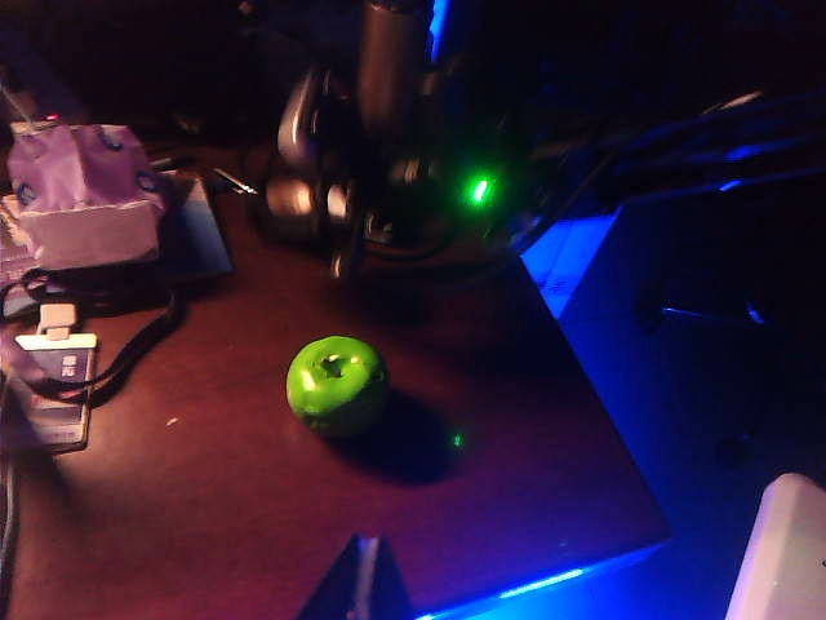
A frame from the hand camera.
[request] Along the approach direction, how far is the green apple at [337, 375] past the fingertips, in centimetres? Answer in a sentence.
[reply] In the gripper's forward direction, the gap from the tips to the green apple at [337, 375] measures 30.4 cm.
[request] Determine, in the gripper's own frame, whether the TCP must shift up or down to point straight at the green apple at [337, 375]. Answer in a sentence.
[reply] In the tool frame, the vertical direction toward the green apple at [337, 375] is down.
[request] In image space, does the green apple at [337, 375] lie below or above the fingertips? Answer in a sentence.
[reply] The green apple at [337, 375] appears above the fingertips in the picture.
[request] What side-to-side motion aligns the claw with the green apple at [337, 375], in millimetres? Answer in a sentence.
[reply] Measured left/right from the fingertips, the green apple at [337, 375] sits 60 mm left.
